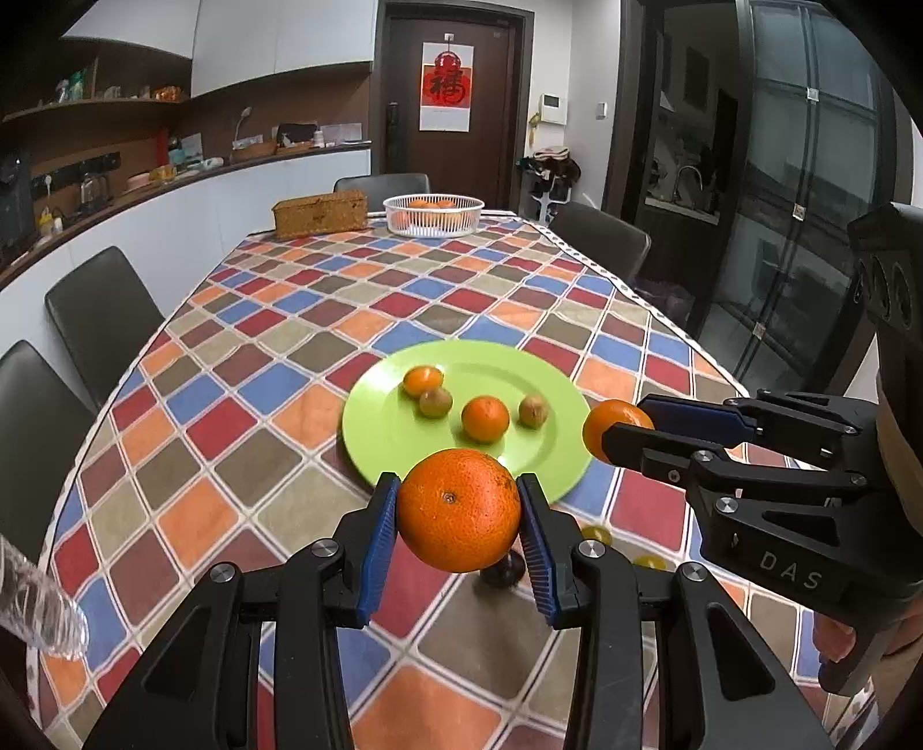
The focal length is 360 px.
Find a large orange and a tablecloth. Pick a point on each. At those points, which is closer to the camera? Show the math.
Large orange: pixel (459, 508), depth ≈ 9.5 cm
Tablecloth: pixel (277, 497), depth ≈ 24.7 cm
Depths: 9.5 < 24.7
Closer: large orange
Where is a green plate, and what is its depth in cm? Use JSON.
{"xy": [375, 427], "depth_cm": 29.3}
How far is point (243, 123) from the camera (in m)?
1.341
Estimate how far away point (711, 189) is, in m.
2.088
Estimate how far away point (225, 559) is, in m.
0.198
